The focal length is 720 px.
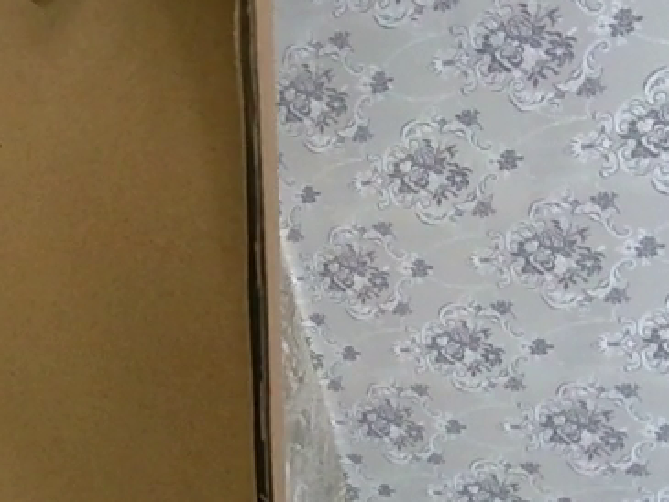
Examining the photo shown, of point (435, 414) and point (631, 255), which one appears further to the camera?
point (435, 414)

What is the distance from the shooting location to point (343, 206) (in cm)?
47.0

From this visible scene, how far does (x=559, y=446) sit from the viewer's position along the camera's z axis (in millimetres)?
464

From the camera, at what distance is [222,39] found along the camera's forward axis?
0.11 metres

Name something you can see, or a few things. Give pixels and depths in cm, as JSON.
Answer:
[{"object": "upright side panel", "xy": [8, 341], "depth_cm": 14.2}]

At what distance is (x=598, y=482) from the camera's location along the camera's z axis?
46.1 centimetres

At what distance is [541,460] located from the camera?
473 millimetres

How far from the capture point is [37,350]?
0.14 metres

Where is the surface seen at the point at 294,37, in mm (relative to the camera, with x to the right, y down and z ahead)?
(-25, -128, 446)

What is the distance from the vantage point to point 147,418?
124 mm

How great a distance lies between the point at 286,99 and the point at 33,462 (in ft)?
1.16

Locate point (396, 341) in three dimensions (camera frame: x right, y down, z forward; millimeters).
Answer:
(41, 62, 488)

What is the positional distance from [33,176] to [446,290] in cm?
35.1

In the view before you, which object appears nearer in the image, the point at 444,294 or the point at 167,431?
the point at 167,431

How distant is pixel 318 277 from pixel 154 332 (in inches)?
14.72

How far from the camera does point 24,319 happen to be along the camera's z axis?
0.457 feet

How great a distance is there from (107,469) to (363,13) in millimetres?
349

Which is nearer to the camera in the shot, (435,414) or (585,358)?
(585,358)
